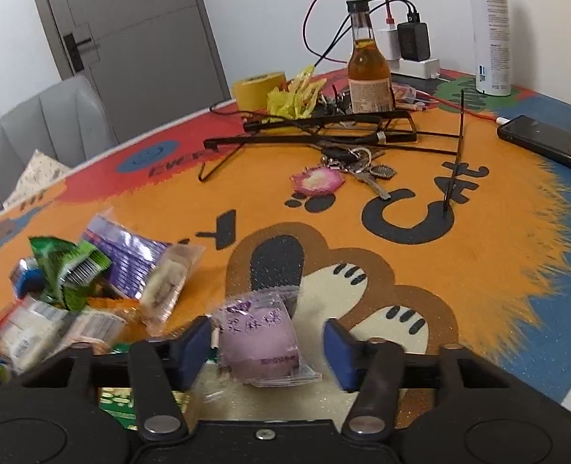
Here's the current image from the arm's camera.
Please verify whether the lens is less than 30 cm from pixel (x=53, y=344). -> yes
How far away does pixel (x=313, y=118) sit from the point where this was shot? Answer in a sentence. -> From the lens, pixel (x=313, y=118) is about 39.5 cm away.
is pixel (x=179, y=196) further away than 20 cm from cam -> yes
Is pixel (x=528, y=253) nearer to the camera than pixel (x=395, y=154), or the other way round? Answer in a sentence. -> Looking at pixel (x=395, y=154) and pixel (x=528, y=253), the camera sits closer to pixel (x=528, y=253).
Tell me the distance between the camera and pixel (x=439, y=82). Answer in a sentence. -> The estimated depth of pixel (x=439, y=82) from the camera is 50.4 cm.
Quick one: depth of pixel (x=394, y=134)? Answer in a sentence. -> Pixel (x=394, y=134) has a depth from the camera of 33.3 cm.
